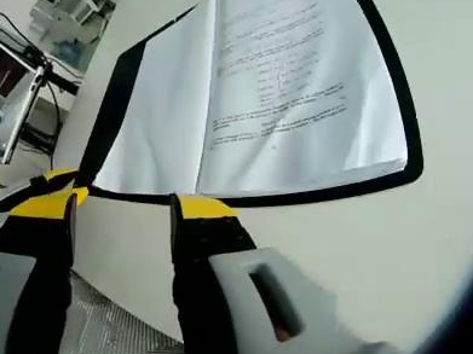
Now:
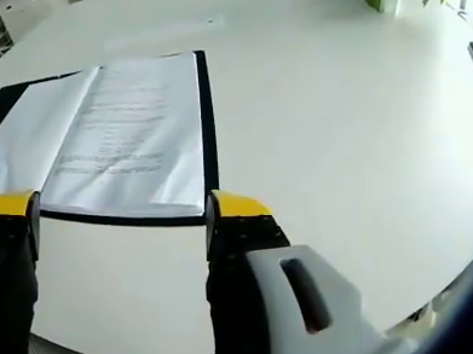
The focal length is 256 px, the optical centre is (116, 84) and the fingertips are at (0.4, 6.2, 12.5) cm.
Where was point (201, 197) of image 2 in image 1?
[403, 144]
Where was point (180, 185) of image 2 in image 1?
[379, 133]
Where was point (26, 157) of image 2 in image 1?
[170, 132]
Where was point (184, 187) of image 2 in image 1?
[384, 135]
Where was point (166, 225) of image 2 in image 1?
[365, 191]
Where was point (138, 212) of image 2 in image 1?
[330, 181]
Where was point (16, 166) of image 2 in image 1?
[161, 146]
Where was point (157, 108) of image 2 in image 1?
[310, 19]
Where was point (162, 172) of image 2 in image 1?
[350, 114]
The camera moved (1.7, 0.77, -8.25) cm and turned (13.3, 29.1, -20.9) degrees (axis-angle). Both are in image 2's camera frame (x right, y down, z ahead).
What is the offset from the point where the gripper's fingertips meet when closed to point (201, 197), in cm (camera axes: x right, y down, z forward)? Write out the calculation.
Match in image 1: (403, 144)
Lens distortion: too large to triangulate
Estimated depth: about 21.0 cm
Right of the camera: about 7.8 cm
Down from the camera: about 10.4 cm
From the fingertips = (right, down, depth) - fingertips = (7.8, 10.4, 21.0) - (0.4, 6.2, 12.5) = (7.4, 4.2, 8.5) cm
Between the fingers? no
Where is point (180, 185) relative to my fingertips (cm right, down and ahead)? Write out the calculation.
Match in image 1: (379, 133)
Lens distortion: too large to triangulate
Estimated depth: about 22.4 cm
Right of the camera: about 6.1 cm
Down from the camera: about 9.6 cm
From the fingertips = (right, down, depth) - fingertips = (6.1, 9.6, 22.4) - (0.4, 6.2, 12.5) = (5.7, 3.4, 9.9) cm
Between the fingers? no
